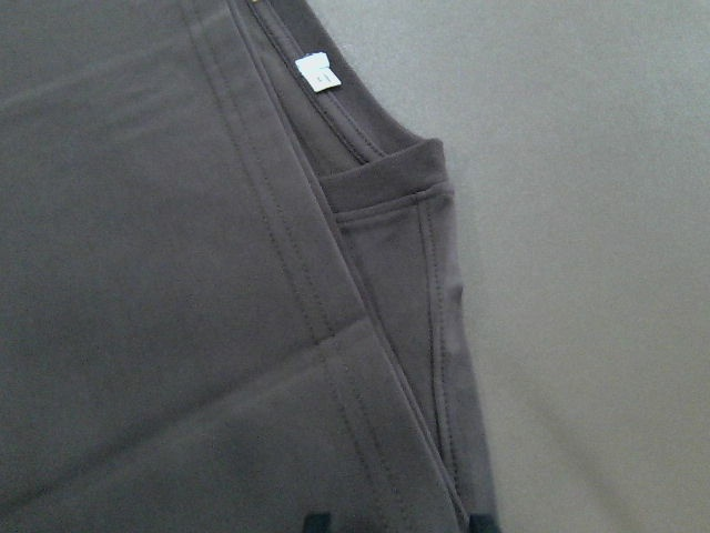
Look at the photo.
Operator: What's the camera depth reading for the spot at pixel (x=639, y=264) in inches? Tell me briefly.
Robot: I'd say 7 inches.
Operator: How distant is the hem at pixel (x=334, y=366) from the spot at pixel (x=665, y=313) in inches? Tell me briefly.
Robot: It comes to 5 inches.
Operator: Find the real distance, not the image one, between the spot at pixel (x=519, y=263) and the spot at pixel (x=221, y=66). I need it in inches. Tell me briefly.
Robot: About 6 inches.
